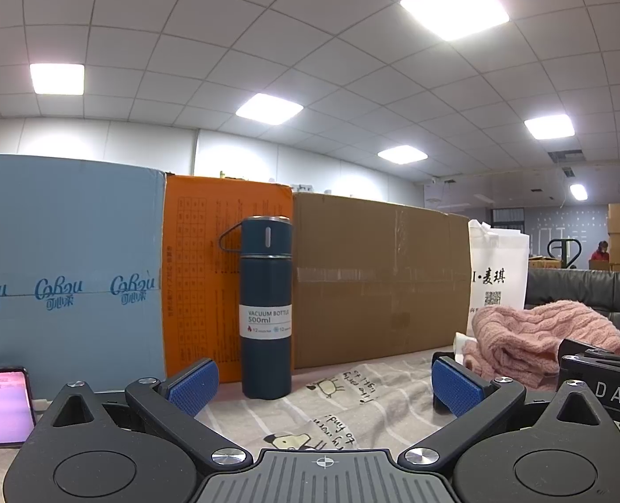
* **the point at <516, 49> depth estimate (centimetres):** 192.0
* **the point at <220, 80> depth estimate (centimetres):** 285.8
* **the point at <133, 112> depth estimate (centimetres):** 325.9
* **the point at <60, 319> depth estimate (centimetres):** 25.9
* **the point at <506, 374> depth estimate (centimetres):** 29.9
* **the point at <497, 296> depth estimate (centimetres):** 74.2
